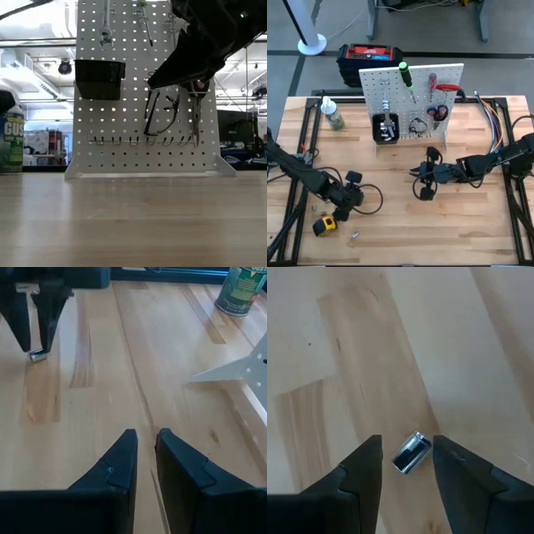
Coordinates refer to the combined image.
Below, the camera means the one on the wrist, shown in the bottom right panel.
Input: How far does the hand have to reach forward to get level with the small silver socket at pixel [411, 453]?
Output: The gripper's remaining advance to be level with the small silver socket at pixel [411, 453] is 0.5 cm.
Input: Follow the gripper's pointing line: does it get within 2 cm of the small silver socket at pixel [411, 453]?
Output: yes
